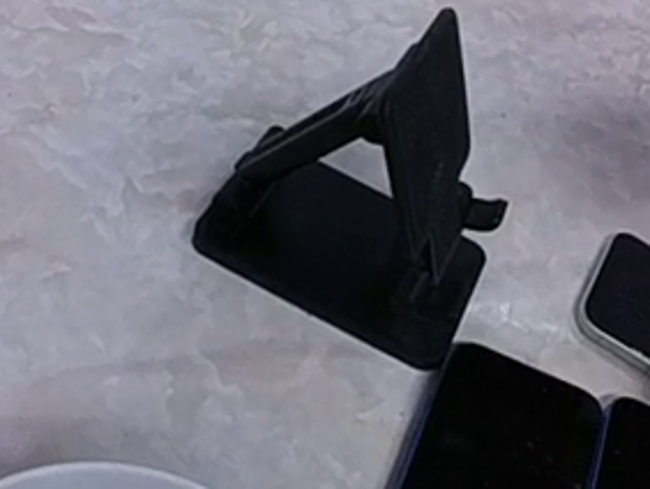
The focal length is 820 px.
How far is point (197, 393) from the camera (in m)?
0.286
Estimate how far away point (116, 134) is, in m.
0.355
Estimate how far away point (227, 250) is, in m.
0.325
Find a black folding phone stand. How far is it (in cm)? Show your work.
Position in the image: (277, 227)
Edges: (308, 313), (457, 39)
Apparent size = sqrt((457 - 308)^2 + (313 - 39)^2) = 312 px
Real size ≈ 12.2 cm
Depth = focal length * real size / apparent size = 820 * 12.2 / 312 = 32.1 cm
